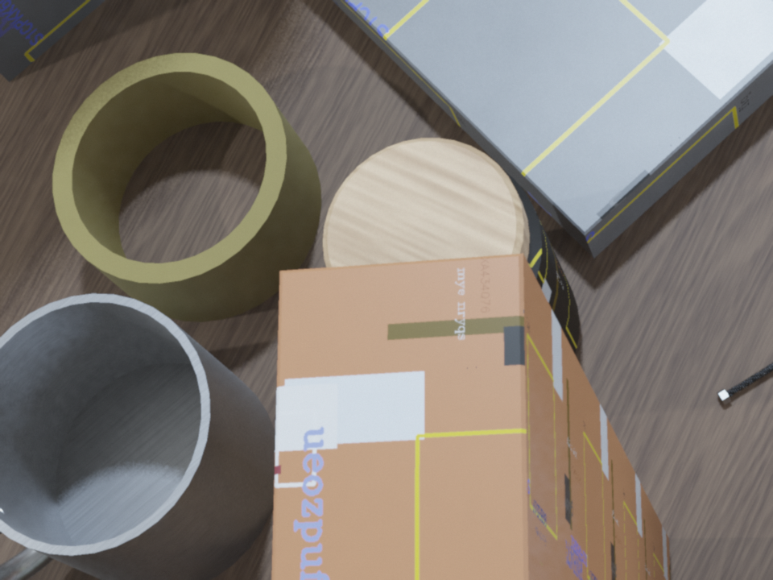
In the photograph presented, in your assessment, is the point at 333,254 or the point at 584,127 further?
the point at 584,127

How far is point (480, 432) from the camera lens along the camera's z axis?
1.178 ft

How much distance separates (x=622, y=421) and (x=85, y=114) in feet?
0.757

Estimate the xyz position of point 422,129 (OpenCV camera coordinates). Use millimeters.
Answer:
(14, -62, 722)

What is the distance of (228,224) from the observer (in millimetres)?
729

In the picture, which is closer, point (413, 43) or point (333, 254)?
point (333, 254)

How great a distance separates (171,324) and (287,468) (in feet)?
0.893

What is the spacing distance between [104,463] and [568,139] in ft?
0.697

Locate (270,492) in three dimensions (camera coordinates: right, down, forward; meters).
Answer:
(-0.042, 0.074, 0.684)

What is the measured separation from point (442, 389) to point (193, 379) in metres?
0.355

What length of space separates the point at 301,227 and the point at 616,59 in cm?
13.3

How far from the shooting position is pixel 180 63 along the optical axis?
0.701 m

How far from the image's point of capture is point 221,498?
642 mm

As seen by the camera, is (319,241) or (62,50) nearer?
(319,241)

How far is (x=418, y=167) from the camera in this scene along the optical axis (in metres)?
0.593

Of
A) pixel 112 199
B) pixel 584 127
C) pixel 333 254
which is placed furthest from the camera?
pixel 112 199

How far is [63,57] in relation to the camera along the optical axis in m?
0.771

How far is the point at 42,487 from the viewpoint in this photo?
0.694m

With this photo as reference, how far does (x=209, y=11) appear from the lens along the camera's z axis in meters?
0.761

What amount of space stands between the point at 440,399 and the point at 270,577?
0.333 metres

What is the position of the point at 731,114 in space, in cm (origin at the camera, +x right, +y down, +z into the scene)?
(12.5, -6.4, 67.8)

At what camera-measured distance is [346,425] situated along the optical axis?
0.366 metres

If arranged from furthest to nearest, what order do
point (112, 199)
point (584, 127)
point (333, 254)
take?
1. point (112, 199)
2. point (584, 127)
3. point (333, 254)
